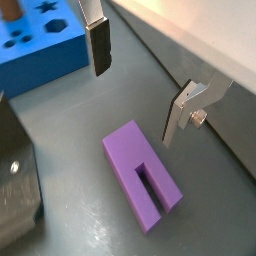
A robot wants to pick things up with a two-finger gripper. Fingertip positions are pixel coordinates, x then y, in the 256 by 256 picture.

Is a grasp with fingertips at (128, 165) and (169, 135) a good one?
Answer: No

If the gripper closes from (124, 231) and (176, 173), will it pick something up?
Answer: Yes

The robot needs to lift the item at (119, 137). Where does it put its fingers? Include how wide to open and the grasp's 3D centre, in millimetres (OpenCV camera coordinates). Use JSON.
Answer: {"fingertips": [[113, 193], [160, 155]], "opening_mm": 75, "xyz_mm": [17, 44, 204]}

